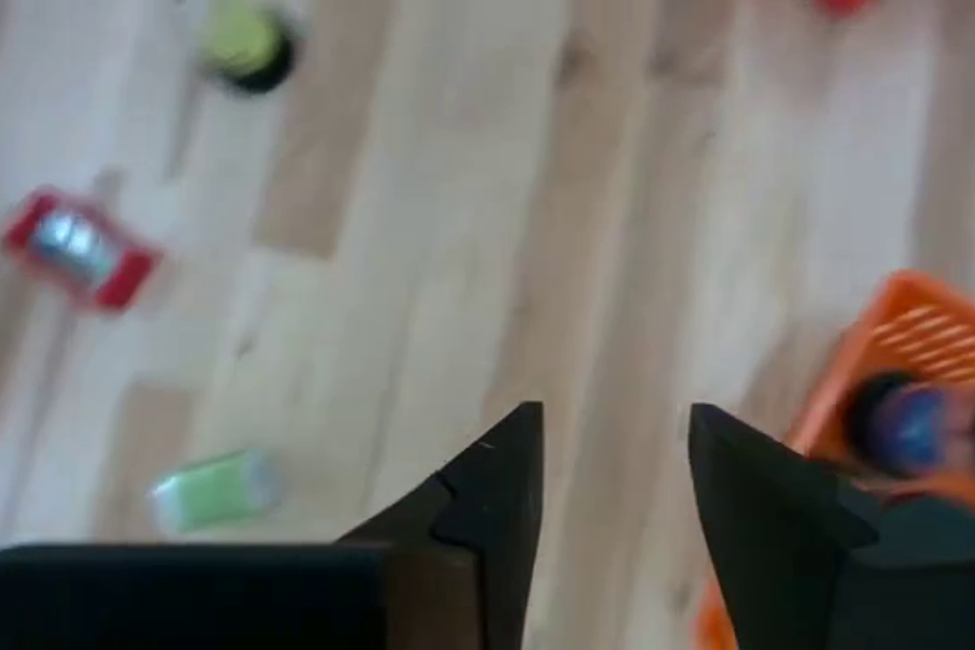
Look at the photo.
- the red timer @ 65,237 long side: 67 mm.
